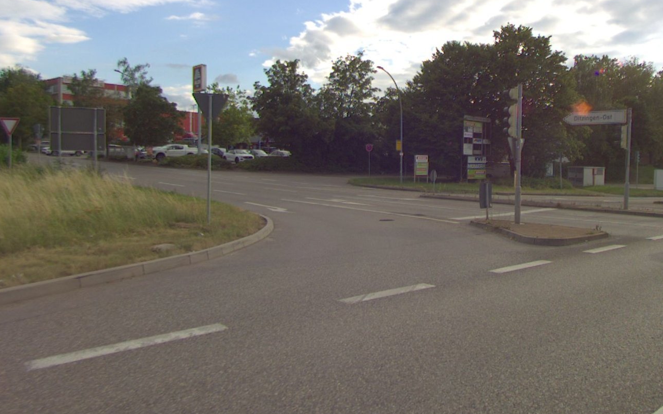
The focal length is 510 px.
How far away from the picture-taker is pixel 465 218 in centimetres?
1606

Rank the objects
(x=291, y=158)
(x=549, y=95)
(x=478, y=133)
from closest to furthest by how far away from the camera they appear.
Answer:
1. (x=549, y=95)
2. (x=478, y=133)
3. (x=291, y=158)

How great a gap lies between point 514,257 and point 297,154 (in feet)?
146

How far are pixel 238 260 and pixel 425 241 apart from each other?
14.2 ft

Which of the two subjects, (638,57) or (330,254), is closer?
(330,254)

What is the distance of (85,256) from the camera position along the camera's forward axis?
8291mm

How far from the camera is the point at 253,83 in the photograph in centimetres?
5379

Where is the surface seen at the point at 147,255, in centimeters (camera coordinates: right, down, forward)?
(-293, 73, 856)

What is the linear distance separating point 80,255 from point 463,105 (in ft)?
116

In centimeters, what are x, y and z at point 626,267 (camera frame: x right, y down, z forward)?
(472, 94, 796)

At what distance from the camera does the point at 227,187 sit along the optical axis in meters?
30.3

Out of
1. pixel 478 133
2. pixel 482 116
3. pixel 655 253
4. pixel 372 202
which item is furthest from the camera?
pixel 478 133

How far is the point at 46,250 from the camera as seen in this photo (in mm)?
8579

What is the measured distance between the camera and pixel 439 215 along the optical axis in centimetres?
1718

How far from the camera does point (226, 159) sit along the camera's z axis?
5003cm

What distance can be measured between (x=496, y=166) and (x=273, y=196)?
32403mm

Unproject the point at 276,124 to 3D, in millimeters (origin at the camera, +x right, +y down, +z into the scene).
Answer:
(-5218, -7672, 49547)

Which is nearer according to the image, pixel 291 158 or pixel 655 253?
pixel 655 253

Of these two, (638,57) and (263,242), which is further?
(638,57)

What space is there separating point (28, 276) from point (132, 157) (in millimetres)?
49535

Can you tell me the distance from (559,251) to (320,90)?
4654 centimetres

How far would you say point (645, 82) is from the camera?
6493cm

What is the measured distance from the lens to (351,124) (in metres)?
53.1
